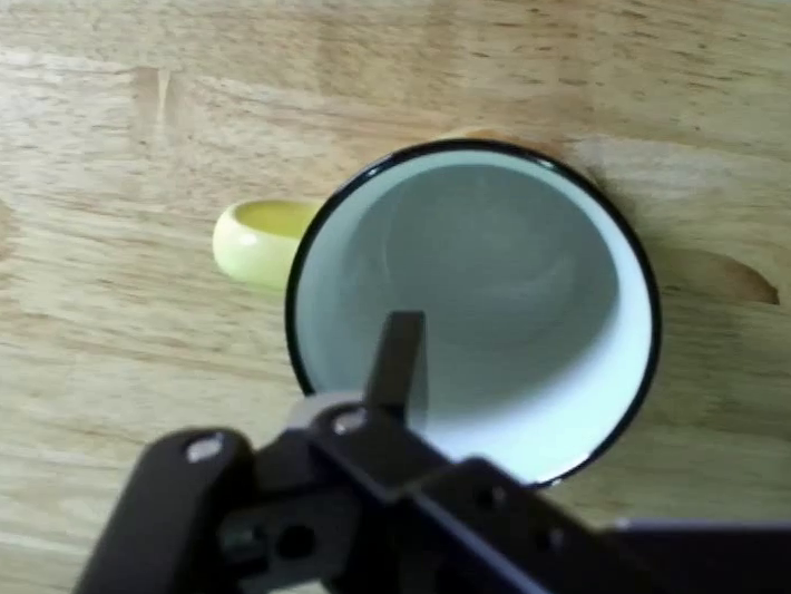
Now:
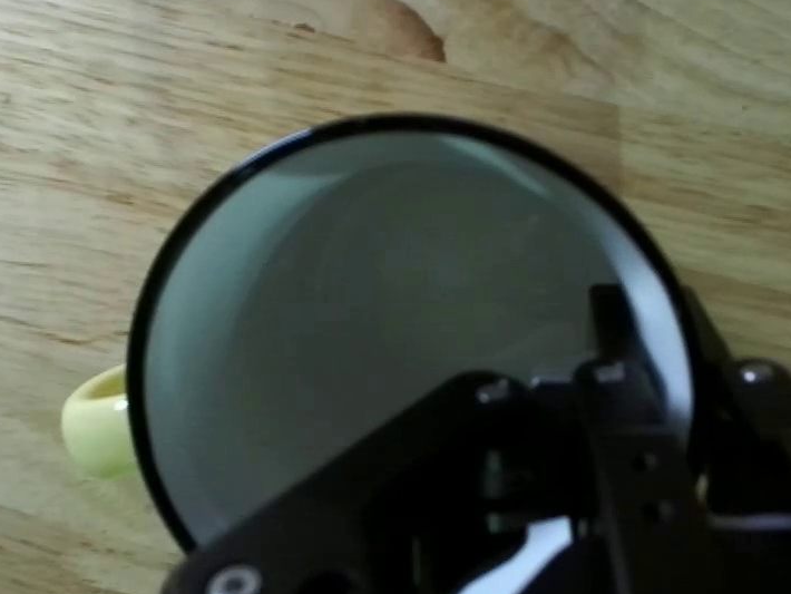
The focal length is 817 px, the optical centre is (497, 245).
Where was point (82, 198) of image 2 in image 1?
hidden
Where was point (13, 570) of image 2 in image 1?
out of view
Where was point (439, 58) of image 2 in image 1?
[774, 301]
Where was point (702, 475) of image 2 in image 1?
on the gripper
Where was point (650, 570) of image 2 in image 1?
on the gripper
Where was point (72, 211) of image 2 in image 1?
hidden
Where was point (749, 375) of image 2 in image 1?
on the gripper
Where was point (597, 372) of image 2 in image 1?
on the gripper
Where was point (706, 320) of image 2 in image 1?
on the gripper
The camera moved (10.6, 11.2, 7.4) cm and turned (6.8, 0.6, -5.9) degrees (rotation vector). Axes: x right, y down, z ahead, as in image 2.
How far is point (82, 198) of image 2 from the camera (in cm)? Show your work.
Same point in image 1: hidden, so can't triangulate
Estimated depth ~ 22.5 cm
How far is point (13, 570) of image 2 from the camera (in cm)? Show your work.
Same point in image 1: out of view, so can't triangulate
Estimated depth ~ 24.3 cm
